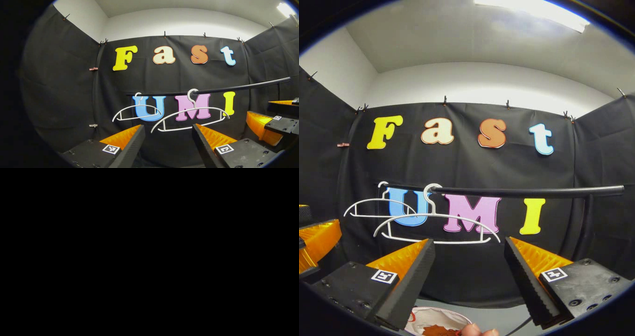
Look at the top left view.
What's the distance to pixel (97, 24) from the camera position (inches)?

60.4 in.

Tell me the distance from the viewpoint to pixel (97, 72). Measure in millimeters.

The camera is 1081 mm from pixel (97, 72).

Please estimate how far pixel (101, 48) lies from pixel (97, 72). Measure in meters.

About 0.391 m.

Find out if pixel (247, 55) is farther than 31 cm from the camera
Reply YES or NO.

YES.

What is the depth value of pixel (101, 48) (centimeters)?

It's about 116.4 cm away.

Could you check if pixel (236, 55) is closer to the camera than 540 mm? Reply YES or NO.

NO.

